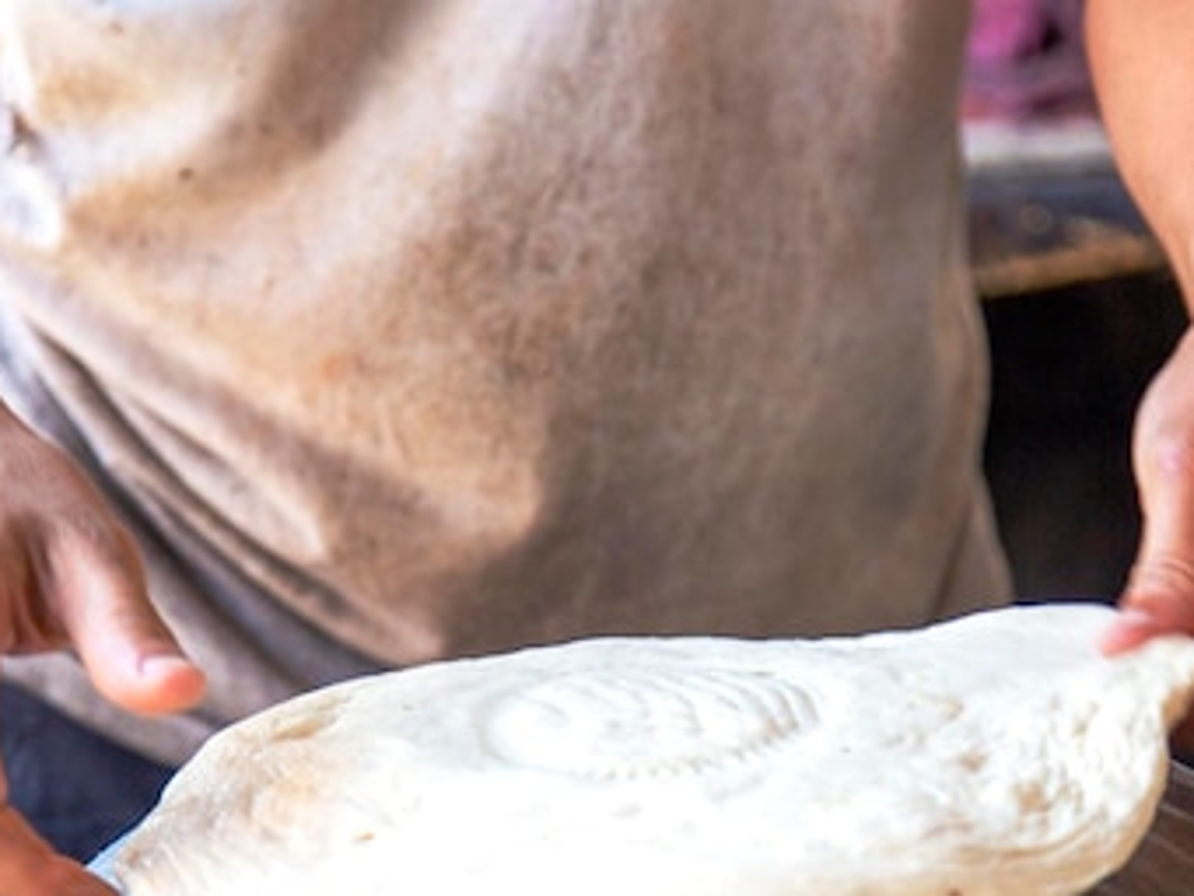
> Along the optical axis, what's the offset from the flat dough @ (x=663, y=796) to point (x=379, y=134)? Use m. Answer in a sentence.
My estimate is 0.22 m.
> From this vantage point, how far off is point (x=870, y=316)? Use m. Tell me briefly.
Estimated at 1.51 m.
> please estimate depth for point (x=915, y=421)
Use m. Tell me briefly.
Depth: 1.54 m.
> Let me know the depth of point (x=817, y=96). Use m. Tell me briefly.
About 1.46 m.
